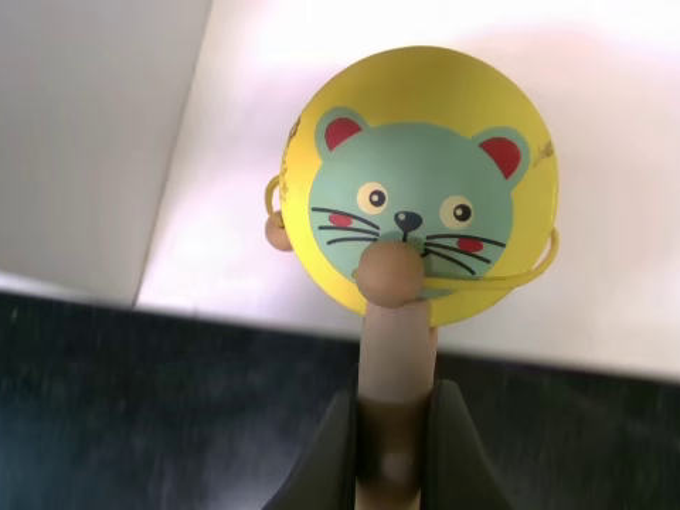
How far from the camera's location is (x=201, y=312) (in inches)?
5.83

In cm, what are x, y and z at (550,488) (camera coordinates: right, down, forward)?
(9.9, 10.9, 21.2)

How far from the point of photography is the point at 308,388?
230 millimetres

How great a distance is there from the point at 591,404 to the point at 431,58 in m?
0.204

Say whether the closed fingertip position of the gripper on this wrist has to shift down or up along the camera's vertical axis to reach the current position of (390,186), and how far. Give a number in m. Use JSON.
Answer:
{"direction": "up", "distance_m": 0.048}

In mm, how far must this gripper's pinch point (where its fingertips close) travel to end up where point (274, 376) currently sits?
142

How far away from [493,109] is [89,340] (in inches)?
9.27

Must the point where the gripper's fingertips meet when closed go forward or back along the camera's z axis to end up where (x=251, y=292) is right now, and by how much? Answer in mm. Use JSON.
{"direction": "forward", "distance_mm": 51}

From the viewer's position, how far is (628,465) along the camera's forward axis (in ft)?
0.694

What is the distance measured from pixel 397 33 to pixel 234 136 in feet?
0.232

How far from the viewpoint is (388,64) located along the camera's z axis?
8.4cm

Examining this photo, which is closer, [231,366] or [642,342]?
[642,342]

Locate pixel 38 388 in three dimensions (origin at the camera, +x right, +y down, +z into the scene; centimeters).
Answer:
(-15.2, 6.8, 23.8)

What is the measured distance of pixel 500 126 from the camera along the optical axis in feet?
0.263

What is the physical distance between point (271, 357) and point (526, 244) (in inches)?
6.91

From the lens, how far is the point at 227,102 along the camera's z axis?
0.544 ft

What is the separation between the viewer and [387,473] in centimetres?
7.0

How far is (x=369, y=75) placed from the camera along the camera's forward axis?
8.5cm

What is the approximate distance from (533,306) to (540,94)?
76 mm

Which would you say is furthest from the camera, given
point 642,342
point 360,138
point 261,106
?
point 261,106

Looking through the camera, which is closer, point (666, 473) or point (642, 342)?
point (642, 342)

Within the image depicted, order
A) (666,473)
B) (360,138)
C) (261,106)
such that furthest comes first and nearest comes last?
1. (666,473)
2. (261,106)
3. (360,138)

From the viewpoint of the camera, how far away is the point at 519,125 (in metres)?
0.080

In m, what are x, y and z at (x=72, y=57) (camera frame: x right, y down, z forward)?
(-0.062, -0.046, 0.109)

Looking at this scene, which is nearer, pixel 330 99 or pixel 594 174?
pixel 330 99

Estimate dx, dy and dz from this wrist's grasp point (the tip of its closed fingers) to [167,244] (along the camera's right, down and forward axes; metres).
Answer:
(-0.060, -0.039, 0.057)

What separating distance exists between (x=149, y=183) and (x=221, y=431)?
0.134 m
